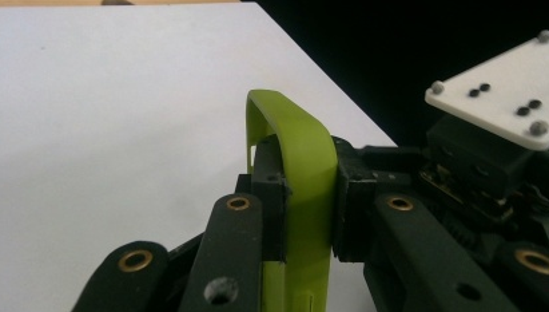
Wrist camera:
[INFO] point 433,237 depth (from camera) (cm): 6
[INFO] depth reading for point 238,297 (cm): 5
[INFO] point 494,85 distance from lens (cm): 15
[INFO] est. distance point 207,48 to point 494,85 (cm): 32
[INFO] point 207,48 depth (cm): 37
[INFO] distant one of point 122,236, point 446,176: point 122,236
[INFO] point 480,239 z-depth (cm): 14
